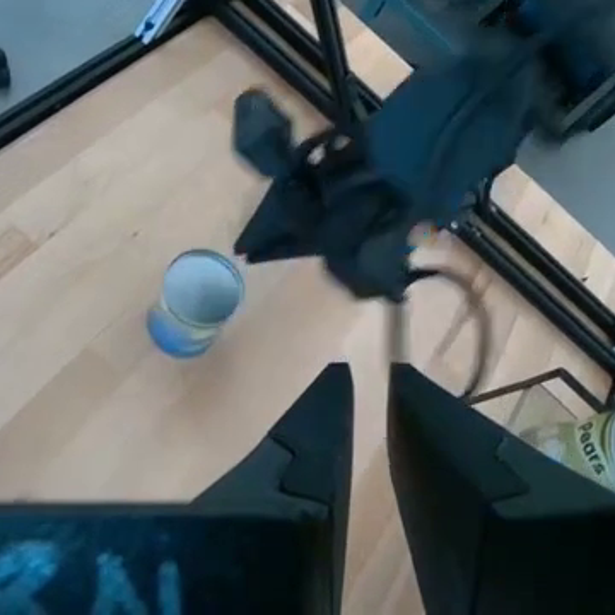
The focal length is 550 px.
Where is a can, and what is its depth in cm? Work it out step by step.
Location: (202, 292)
Edge pixels: (163, 283), (224, 324)
Span in the image = √((224 − 163)² + (324 − 283)²) = 73 px
Actual span ≈ 5.9 cm
Depth = focal length × actual span ÷ span in the image = 550 × 5.9 ÷ 73 = 44.5 cm
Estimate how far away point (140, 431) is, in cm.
48.8
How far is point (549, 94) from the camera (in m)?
0.285
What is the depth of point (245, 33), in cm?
69.1
